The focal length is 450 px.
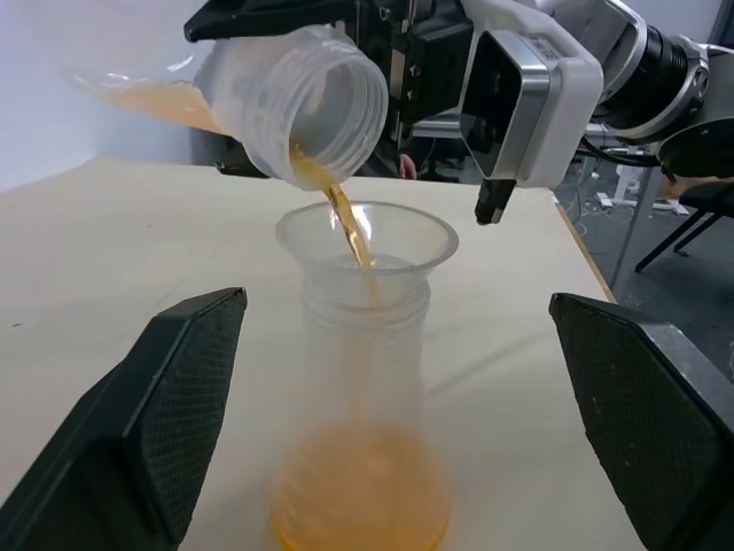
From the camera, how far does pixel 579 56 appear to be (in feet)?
0.43

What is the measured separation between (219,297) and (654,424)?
7.7 centimetres

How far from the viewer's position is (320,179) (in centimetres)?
17.2

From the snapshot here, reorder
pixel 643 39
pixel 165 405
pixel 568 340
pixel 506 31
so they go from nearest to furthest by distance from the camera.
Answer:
pixel 165 405 < pixel 568 340 < pixel 506 31 < pixel 643 39

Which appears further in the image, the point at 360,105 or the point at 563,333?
the point at 360,105

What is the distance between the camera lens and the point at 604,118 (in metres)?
0.27

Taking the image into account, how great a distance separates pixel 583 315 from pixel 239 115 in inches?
5.10

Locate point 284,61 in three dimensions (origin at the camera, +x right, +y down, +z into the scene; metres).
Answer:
(-0.026, -0.072, 0.148)

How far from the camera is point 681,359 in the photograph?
0.07 metres

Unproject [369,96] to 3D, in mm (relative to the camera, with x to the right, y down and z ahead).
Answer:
(2, -64, 158)

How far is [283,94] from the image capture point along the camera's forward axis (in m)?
0.15

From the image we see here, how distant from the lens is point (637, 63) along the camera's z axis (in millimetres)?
236

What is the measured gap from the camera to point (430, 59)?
0.16 m

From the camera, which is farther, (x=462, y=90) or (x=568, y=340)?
(x=462, y=90)

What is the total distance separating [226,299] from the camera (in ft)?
0.30

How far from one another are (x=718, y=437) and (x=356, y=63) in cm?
13.9

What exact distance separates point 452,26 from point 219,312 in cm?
13.5

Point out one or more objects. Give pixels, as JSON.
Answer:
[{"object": "small clear funnel", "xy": [426, 245]}, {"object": "orange liquid", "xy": [349, 220]}]
